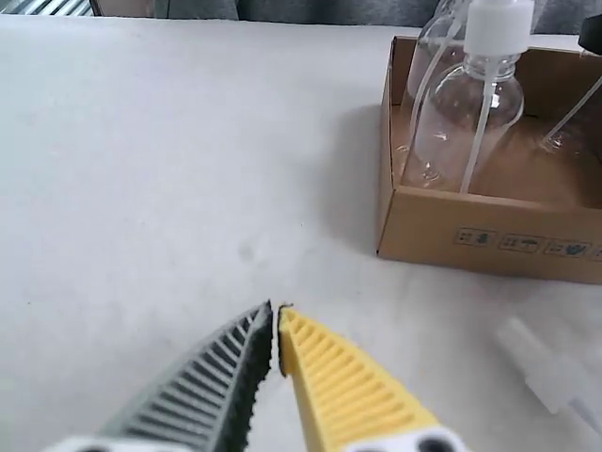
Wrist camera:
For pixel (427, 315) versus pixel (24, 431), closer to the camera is pixel (24, 431).
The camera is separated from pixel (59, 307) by 212mm.
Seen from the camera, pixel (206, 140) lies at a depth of 294mm.
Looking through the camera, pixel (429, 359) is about 200mm away.
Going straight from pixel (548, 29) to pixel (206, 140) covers 365mm.
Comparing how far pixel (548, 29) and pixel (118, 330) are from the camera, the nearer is pixel (118, 330).
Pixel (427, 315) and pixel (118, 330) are 151mm apart.
